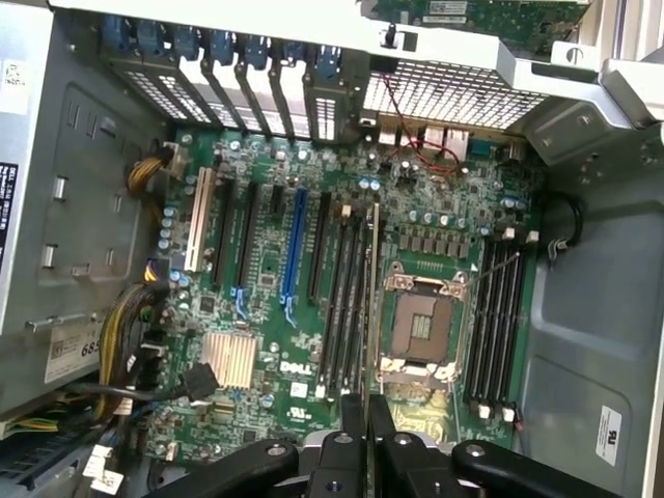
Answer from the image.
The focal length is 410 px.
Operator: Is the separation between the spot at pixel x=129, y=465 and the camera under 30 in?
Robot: Yes
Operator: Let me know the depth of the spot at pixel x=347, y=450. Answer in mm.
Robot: Approximately 96 mm
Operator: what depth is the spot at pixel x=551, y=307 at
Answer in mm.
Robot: Approximately 327 mm
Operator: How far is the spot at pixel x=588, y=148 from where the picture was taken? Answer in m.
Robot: Approximately 0.255 m
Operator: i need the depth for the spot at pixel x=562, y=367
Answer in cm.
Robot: Approximately 29.6 cm
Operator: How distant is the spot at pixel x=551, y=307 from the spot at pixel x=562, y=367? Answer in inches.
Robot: Approximately 2.0 in
